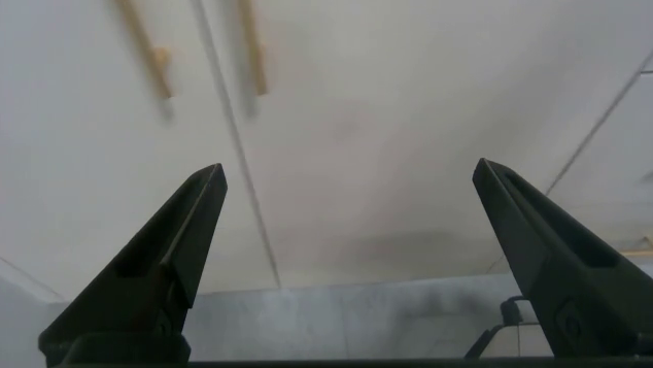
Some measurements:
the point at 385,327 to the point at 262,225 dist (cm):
41.5
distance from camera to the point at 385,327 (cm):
72.2
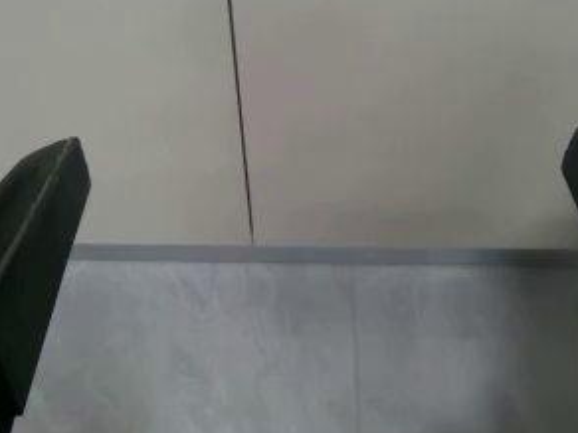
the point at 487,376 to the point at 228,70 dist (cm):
50.3
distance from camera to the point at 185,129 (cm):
62.3
